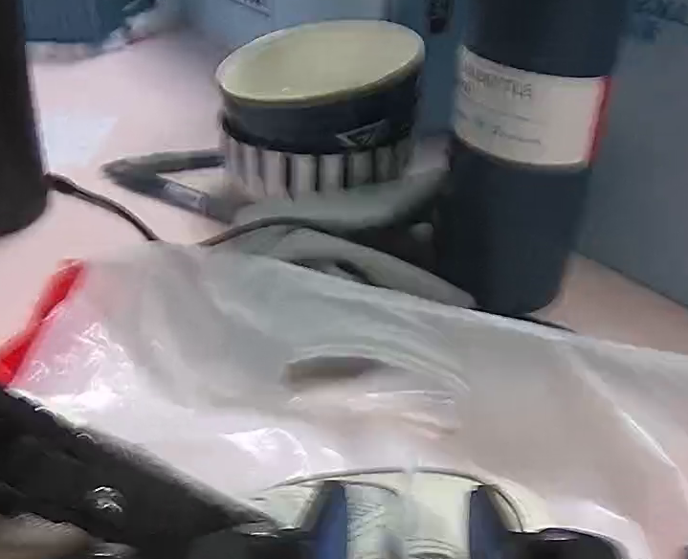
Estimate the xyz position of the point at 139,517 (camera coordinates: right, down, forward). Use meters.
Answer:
(-0.044, 0.050, 0.142)

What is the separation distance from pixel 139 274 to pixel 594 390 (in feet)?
0.60

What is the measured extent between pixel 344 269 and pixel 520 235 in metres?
0.08

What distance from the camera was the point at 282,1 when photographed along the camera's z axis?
551 mm

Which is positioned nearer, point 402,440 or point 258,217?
point 402,440

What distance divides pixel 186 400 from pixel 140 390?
0.02 m

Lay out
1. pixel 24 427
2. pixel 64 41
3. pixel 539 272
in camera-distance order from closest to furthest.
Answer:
pixel 24 427 → pixel 539 272 → pixel 64 41

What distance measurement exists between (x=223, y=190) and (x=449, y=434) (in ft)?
0.74

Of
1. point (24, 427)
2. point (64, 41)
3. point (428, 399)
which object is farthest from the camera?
point (64, 41)

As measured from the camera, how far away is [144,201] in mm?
417

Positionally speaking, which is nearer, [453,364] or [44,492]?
[44,492]

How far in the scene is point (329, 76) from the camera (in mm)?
428

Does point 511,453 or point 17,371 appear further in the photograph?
point 17,371

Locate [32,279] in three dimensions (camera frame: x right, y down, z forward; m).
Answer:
(-0.163, -0.002, 0.350)

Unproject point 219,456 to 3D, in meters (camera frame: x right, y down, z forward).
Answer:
(-0.046, 0.063, 0.251)

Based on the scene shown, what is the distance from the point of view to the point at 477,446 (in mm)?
254

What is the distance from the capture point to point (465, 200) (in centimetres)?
31.5

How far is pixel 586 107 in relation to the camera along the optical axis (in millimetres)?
273

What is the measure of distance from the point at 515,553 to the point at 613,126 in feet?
0.94

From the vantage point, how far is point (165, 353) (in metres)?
0.28

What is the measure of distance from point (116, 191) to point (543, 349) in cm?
29.1

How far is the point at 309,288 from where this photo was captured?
26.0cm

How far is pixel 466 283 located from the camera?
0.33 meters
